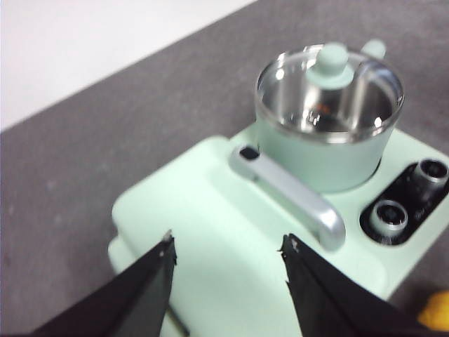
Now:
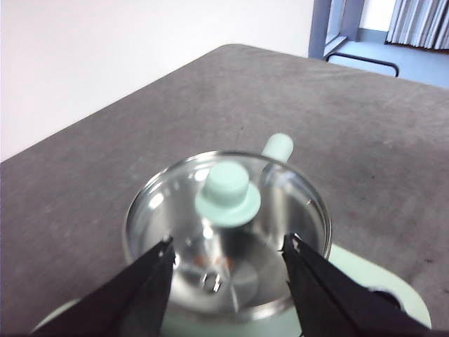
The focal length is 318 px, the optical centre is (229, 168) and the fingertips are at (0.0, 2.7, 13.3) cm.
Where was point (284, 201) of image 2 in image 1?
[365, 92]
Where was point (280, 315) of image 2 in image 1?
[351, 144]
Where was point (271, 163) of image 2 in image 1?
[365, 57]
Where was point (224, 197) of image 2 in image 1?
[329, 67]
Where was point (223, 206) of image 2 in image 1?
[327, 74]
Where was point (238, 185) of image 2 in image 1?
[340, 59]
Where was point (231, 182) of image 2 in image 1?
[336, 56]
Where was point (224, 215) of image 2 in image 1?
[326, 81]
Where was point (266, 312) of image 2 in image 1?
[342, 140]
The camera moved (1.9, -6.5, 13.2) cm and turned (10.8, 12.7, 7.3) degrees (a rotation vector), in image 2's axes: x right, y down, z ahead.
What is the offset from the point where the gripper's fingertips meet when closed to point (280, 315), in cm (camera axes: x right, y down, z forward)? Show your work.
Match in image 1: (351, 144)
Lens distortion: small
Corrected for the turn = (351, 144) rotated by (-10.8, -12.7, -7.3) degrees = (275, 194)
Shift in y = 194 − 315 = -121 px
Pixels from centre = 194 − 168 = 26 px
Depth = (focal length × move down − pixels from centre × move ahead) / shift = (318 × (-6.5) − 26 × 13.2) / (-121) = (-2067 − 343.2) / (-121) = -2410.2 / (-121) = 19.9 cm
Right of the camera = (x − centre x) × depth / focal length = (280 − 229) × 19.9 / 318 = 3.2 cm
Down from the camera = (y − centre y) × depth / focal length = (315 − 168) × 19.9 / 318 = 9.2 cm
Offset = (right, down, depth) − fingertips = (3.2, 9.2, 19.9) − (0.0, 2.7, 13.3) = (3.2, 6.5, 6.6) cm
Would closing now pinch that exact spot? no
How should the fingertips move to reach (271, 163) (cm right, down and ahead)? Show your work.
Match in image 1: (365, 57)
Lens distortion: small
Corrected for the turn = (365, 57) rotated by (-10.8, -12.7, -7.3) degrees = (274, 115)
Shift in y = 115 − 163 = -48 px
Pixels from centre = 115 − 168 = -53 px
Depth = (focal length × move down − pixels from centre × move ahead) / shift = (318 × (-6.5) − (-53) × 13.2) / (-48) = (-2067 − (-699.6)) / (-48) = -1367.4 / (-48) = 28.5 cm
Right of the camera = (x − centre x) × depth / focal length = (271 − 229) × 28.5 / 318 = 3.8 cm
Down from the camera = (y − centre y) × depth / focal length = (163 − 168) × 28.5 / 318 = -0.4 cm
Offset = (right, down, depth) − fingertips = (3.8, -0.4, 28.5) − (0.0, 2.7, 13.3) = (3.8, -3.1, 15.2) cm
Would closing now pinch that exact spot? no
